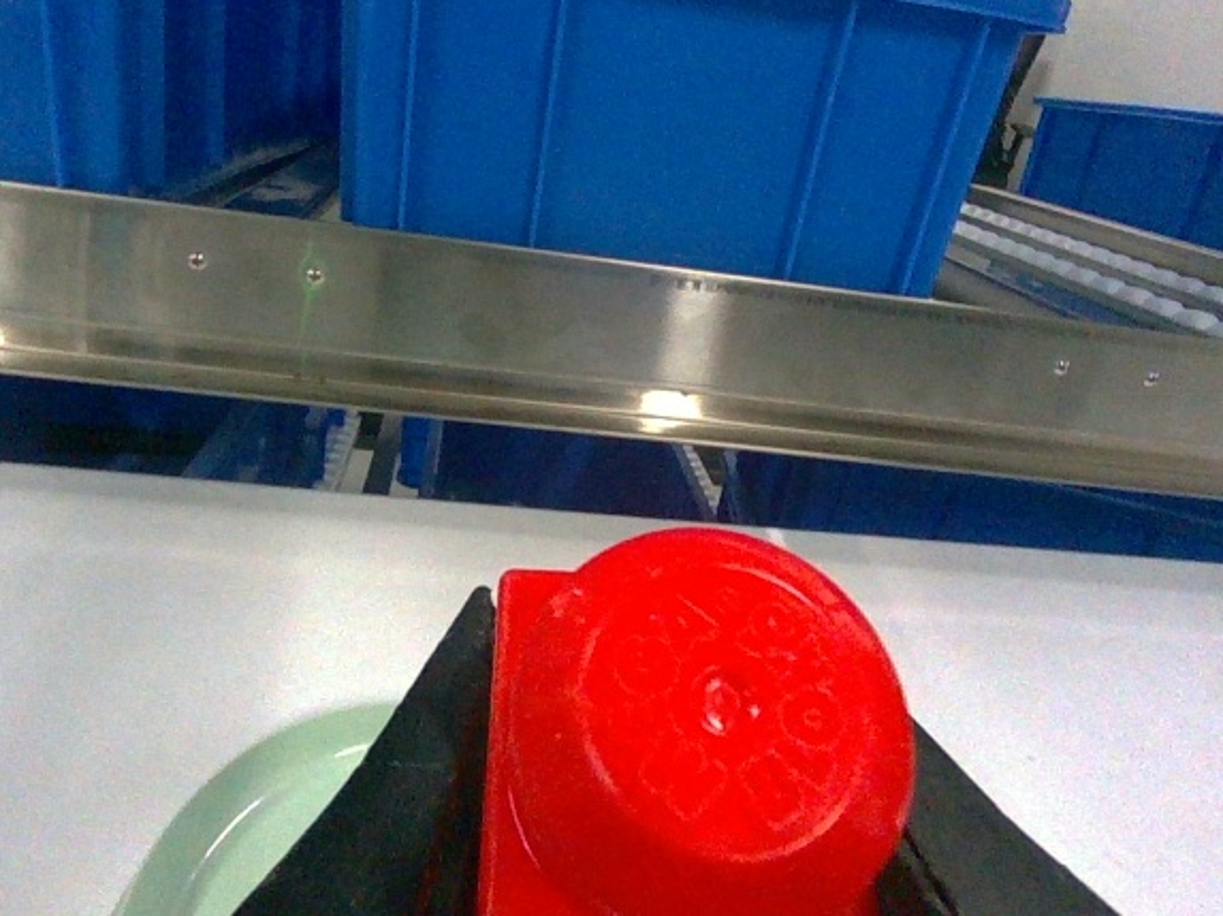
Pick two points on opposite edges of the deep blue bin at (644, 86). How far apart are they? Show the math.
Actual size: about 32.0 cm
Opposite edges: (344, 46), (985, 132)
Apparent size = sqrt((985 - 344)^2 + (132 - 46)^2) = 647 px
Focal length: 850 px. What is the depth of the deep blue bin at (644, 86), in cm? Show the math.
Depth = focal length * actual size / apparent size = 850 * 32.0 / 647 = 42.0 cm
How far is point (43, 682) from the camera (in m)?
0.382
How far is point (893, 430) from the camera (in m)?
0.486
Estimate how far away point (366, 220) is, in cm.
42.2
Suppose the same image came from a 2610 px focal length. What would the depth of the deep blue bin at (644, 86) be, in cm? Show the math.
Depth = focal length * actual size / apparent size = 2610 * 32.0 / 647 = 129.1 cm
